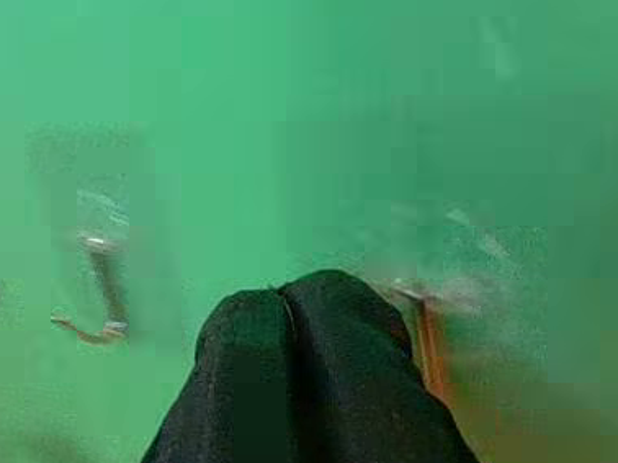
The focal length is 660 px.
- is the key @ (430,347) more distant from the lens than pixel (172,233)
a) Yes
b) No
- b)
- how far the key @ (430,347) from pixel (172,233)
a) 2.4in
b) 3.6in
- a)
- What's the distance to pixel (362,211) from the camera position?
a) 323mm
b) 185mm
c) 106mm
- c)
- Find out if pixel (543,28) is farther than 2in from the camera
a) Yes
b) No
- a)
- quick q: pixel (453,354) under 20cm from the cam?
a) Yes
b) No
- a)
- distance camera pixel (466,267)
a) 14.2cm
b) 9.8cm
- b)
